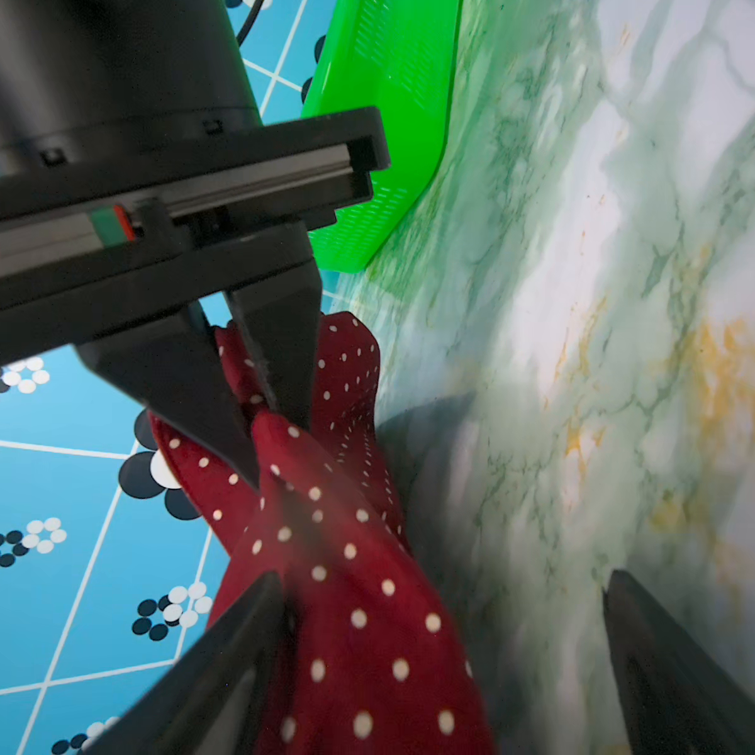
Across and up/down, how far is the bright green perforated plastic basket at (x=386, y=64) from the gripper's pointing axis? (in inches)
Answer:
left 1.2, up 4.9
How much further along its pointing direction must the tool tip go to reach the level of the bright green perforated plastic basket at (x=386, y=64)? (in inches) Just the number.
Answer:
11.1
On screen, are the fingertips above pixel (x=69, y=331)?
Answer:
no
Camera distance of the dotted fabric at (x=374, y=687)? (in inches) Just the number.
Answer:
3.2
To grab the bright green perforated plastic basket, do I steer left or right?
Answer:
left
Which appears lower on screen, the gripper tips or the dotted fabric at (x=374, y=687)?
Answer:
the dotted fabric at (x=374, y=687)
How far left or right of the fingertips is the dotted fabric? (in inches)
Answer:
left 0.4
